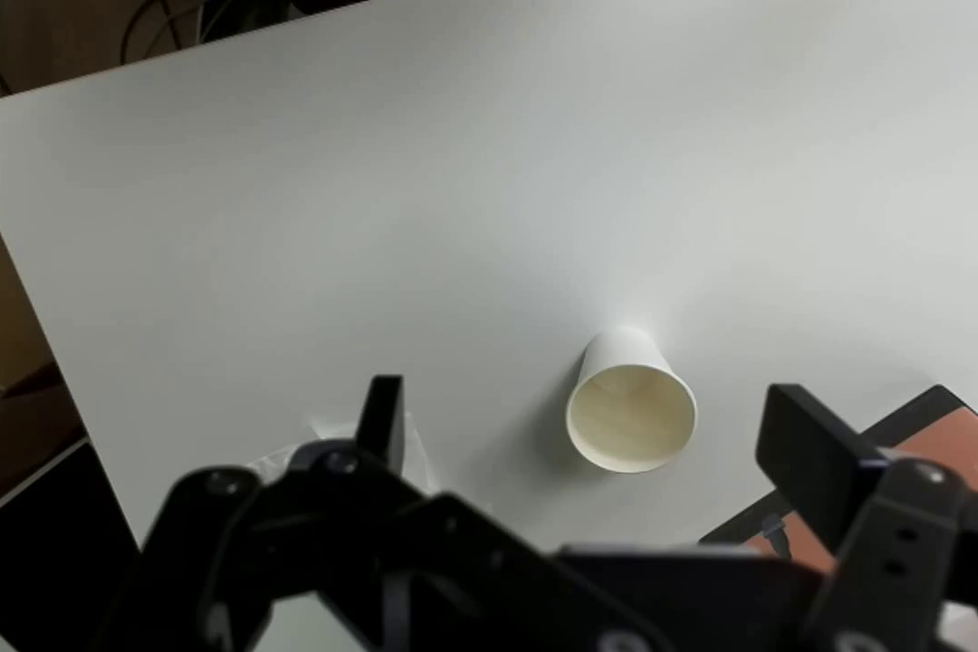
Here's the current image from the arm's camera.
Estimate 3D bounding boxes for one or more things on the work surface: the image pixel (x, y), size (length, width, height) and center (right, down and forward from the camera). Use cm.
white paper cup: [628, 411]; [8.8, 8.4, 9.9]; [10.8, 4.6, 52.1] cm

